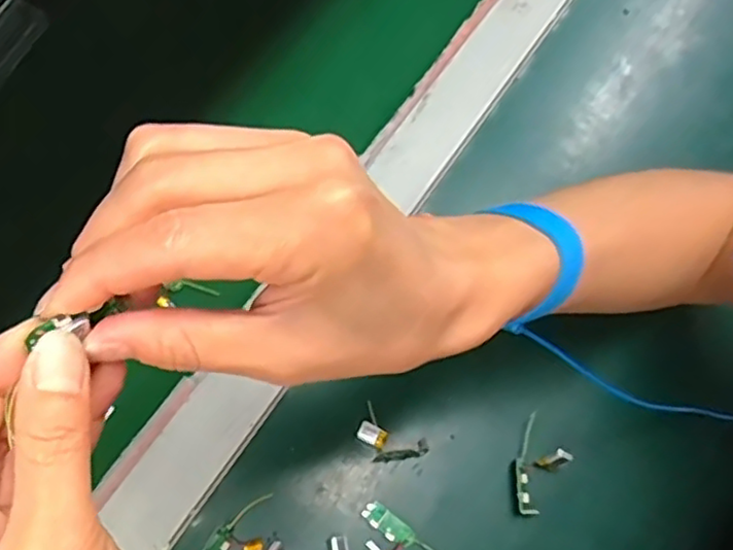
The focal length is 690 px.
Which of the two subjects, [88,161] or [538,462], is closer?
[538,462]

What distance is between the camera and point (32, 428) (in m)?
0.167

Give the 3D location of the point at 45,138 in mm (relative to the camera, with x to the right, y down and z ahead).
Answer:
(-446, -190, 929)

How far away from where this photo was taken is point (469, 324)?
0.231 m

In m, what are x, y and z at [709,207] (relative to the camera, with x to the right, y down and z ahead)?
(0.152, -0.029, 0.336)

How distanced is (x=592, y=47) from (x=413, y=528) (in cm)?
33.3

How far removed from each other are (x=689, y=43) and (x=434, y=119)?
186mm

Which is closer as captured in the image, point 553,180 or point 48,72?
point 553,180

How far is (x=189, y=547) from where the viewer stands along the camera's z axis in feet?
1.093

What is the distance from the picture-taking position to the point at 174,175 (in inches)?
7.07

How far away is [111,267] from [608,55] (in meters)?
0.411

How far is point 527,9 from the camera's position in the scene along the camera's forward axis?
0.501 m

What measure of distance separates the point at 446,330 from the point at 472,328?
0.012m

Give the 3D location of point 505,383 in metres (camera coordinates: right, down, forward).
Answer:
(0.075, 0.060, 0.389)

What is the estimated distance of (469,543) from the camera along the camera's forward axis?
0.357 m

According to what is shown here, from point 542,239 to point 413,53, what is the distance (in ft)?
1.029

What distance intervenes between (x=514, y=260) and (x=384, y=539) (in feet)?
0.564

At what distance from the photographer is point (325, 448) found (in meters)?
0.365

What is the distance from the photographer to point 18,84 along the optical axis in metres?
0.903

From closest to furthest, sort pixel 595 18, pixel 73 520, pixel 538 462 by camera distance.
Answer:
pixel 73 520 < pixel 538 462 < pixel 595 18

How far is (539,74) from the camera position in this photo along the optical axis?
47.0cm

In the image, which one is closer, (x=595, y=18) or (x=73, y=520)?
(x=73, y=520)

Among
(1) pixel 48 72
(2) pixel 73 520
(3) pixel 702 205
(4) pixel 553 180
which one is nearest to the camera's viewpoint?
(2) pixel 73 520
